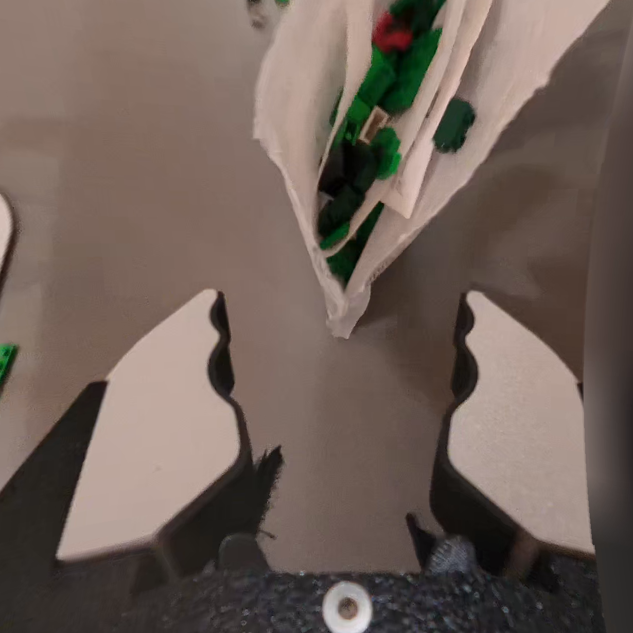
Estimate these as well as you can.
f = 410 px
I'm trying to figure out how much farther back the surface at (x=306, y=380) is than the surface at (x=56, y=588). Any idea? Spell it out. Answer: seven inches
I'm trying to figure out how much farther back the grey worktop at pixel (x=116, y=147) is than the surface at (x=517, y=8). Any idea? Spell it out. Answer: five inches
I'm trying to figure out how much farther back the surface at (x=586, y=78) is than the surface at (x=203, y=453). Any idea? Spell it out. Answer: eight inches
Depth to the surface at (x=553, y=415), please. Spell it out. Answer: three inches
